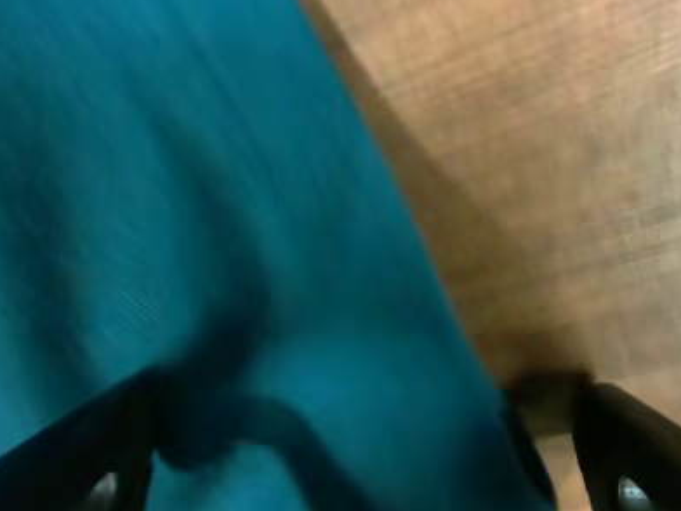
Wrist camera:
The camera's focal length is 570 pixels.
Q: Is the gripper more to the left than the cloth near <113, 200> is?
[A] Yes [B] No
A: [B]
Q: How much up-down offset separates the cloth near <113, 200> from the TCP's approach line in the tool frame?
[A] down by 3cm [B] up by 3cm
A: [B]
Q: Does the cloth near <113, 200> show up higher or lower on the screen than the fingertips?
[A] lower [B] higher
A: [B]
